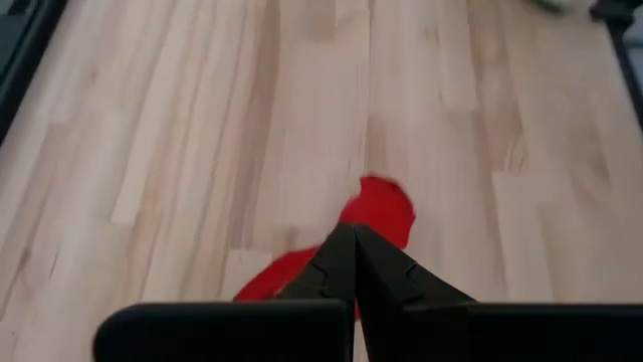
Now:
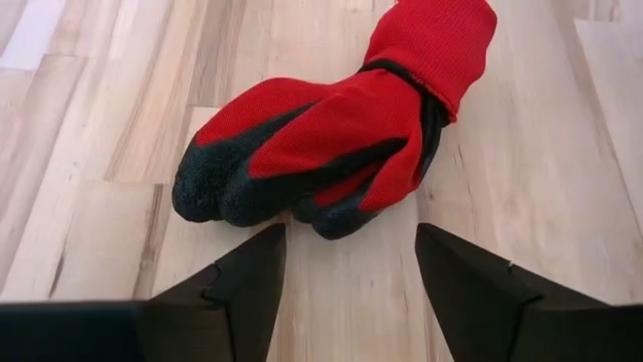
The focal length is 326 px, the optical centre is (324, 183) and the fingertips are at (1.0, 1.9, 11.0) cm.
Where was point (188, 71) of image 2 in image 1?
[224, 228]
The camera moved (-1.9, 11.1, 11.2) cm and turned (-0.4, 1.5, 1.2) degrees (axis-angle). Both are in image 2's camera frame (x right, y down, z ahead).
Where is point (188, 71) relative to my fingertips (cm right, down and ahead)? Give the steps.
Match in image 1: (224, 228)
Lens distortion: small
With the camera's turn undone = (224, 228) rotated by (0.4, -1.5, -1.2) degrees = (216, 228)
Parallax in y = 228 − 71 = 157 px
Pixels from centre = 228 − 183 = 45 px
Depth = (focal length × move down − pixels from centre × move ahead) / parallax = (326 × 11.1 − 45 × 11.2) / 157 = (3618.6 − 504) / 157 = 3114.6 / 157 = 19.8 cm
Right of the camera = (x − centre x) × depth / focal length = (188 − 324) × 19.8 / 326 = -8.3 cm
Down from the camera = (y − centre y) × depth / focal length = (71 − 183) × 19.8 / 326 = -6.8 cm
Offset = (right, down, depth) − fingertips = (-8.3, -6.8, 19.8) − (1.0, 1.9, 11.0) = (-9.3, -8.7, 8.8) cm
Is that point where the fingertips would close? no
